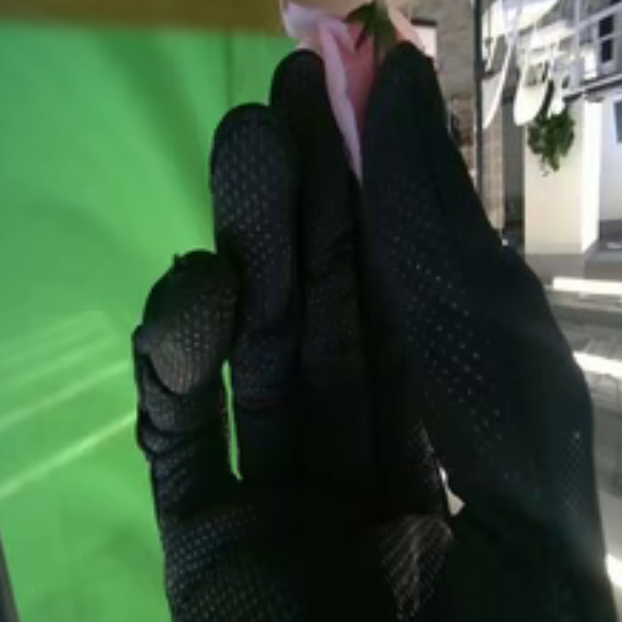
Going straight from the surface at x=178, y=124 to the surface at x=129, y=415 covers 0.586 m.
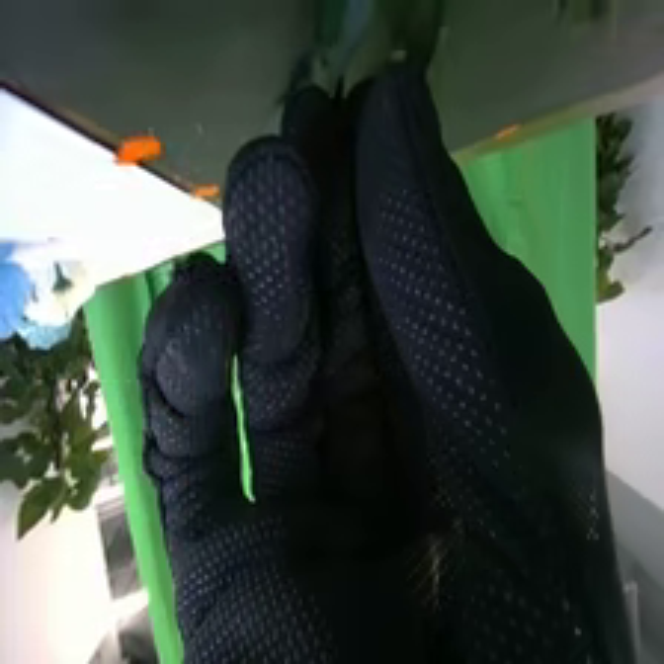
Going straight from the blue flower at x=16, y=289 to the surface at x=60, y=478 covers 2.972 m.
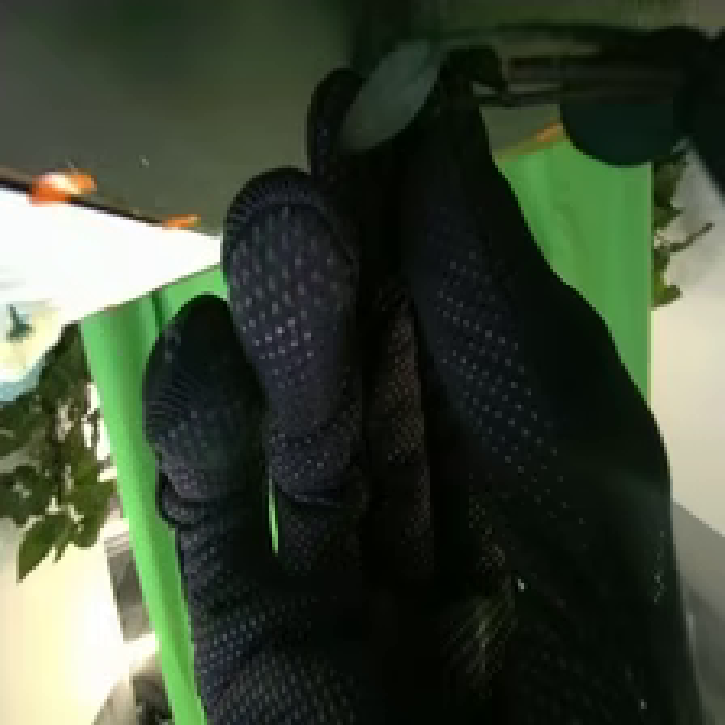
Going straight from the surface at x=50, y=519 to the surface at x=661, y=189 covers 4.176 m.
